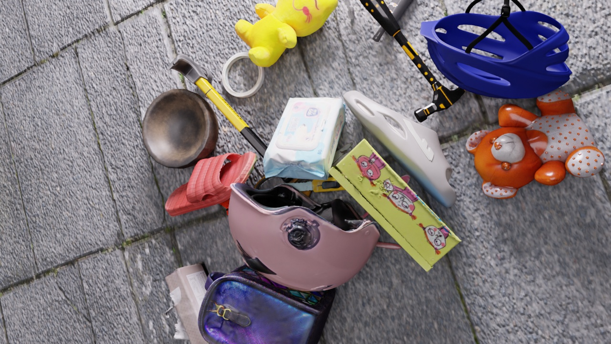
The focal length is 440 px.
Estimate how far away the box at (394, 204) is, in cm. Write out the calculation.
Edge pixels: (345, 155), (442, 257)
Physical span across the line of sight ~ 23.4 cm
Span in pixels = sqrt((442 - 345)**2 + (257 - 155)**2) = 141 px
Depth = focal length * physical span / span in pixels = 440 * 23.4 / 141 = 73.0 cm
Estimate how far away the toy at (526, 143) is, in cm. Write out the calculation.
Edge pixels: (474, 164), (590, 132)
Physical span across the line of sight ~ 19.0 cm
Span in pixels = sqrt((590 - 474)**2 + (164 - 132)**2) = 120 px
Depth = focal length * physical span / span in pixels = 440 * 19.0 / 120 = 69.7 cm
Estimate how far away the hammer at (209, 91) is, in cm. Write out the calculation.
Edge pixels: (175, 58), (266, 146)
Physical span across the line of sight ~ 24.2 cm
Span in pixels = sqrt((266 - 175)**2 + (146 - 58)**2) = 127 px
Depth = focal length * physical span / span in pixels = 440 * 24.2 / 127 = 83.8 cm
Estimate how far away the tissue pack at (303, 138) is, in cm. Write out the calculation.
Edge pixels: (342, 99), (266, 177)
Physical span across the line of sight ~ 19.5 cm
Span in pixels = sqrt((342 - 266)**2 + (177 - 99)**2) = 109 px
Depth = focal length * physical span / span in pixels = 440 * 19.5 / 109 = 78.7 cm
